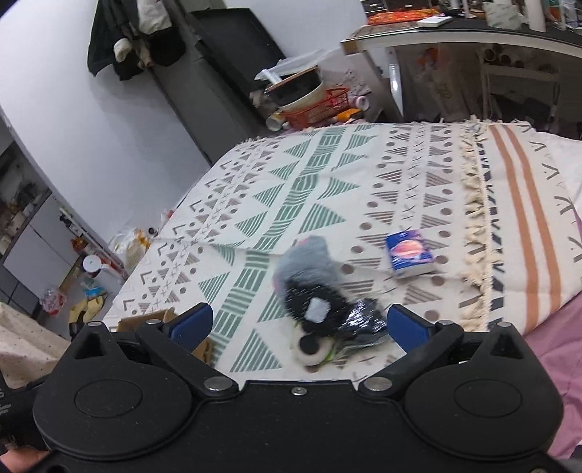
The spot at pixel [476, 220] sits 13 inches from the camera.
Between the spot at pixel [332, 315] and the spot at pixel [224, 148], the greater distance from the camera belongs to the spot at pixel [224, 148].
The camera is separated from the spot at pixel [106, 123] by 46 inches.
